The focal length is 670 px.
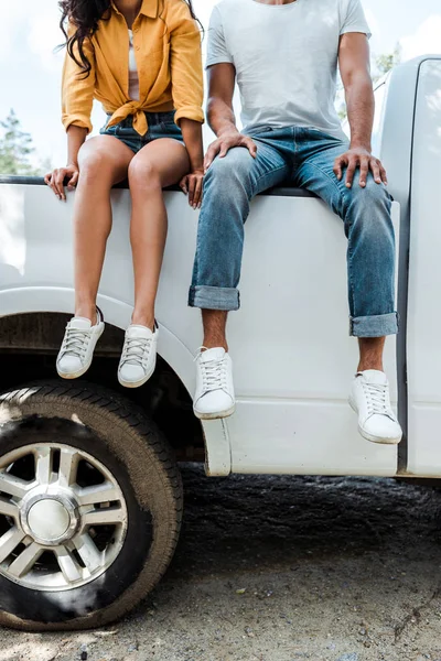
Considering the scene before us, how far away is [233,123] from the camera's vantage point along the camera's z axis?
107 inches

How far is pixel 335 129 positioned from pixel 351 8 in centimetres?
48

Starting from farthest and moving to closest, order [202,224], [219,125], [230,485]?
1. [230,485]
2. [219,125]
3. [202,224]

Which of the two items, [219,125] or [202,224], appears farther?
[219,125]

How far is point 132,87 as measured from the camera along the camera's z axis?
280 cm

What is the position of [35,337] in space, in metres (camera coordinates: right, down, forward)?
(-0.71, 0.03, 2.55)

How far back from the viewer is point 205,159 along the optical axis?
250 cm

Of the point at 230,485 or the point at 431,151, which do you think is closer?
the point at 431,151

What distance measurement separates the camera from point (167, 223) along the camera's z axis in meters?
2.35

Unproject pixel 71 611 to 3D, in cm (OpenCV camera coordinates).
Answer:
(-54, 102, 241)

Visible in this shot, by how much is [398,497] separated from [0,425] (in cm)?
240

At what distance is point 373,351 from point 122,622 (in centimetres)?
138

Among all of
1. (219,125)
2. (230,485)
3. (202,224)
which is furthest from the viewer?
(230,485)

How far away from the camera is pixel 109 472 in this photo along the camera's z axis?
237 cm

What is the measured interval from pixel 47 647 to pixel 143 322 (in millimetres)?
1213

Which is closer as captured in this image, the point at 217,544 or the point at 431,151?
the point at 431,151

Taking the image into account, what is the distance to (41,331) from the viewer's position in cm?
255

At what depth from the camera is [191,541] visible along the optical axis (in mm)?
3215

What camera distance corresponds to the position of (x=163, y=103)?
280cm

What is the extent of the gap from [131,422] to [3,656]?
91 centimetres

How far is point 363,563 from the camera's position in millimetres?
3000

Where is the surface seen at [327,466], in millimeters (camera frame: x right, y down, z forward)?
(378, 479, 2342)

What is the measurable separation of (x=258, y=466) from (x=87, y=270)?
906 millimetres
